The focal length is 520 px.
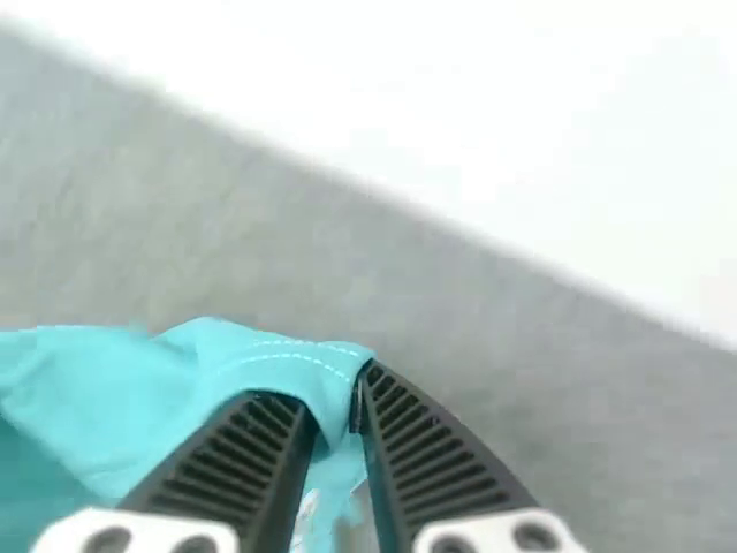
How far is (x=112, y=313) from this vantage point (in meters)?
0.383

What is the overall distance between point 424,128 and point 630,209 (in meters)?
0.183

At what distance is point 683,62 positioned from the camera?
0.337 metres

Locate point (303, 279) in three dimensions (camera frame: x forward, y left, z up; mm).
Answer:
(429, 63, -2)

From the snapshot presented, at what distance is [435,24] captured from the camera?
1.222ft

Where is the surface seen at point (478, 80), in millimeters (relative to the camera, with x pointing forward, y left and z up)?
(392, -75, 148)

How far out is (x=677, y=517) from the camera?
0.403m

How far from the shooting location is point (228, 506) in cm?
8.4

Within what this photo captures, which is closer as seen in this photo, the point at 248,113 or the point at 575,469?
the point at 575,469

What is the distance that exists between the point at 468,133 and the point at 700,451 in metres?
0.329

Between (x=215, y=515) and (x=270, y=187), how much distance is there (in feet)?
1.334

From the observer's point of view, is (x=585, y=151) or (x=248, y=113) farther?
(x=248, y=113)

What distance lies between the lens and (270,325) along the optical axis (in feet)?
1.327

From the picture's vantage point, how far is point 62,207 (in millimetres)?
411

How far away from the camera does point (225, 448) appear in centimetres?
9.4

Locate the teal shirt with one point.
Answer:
(172, 380)

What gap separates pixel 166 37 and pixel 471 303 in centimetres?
35.7

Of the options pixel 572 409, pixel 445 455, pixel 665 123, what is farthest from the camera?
pixel 572 409
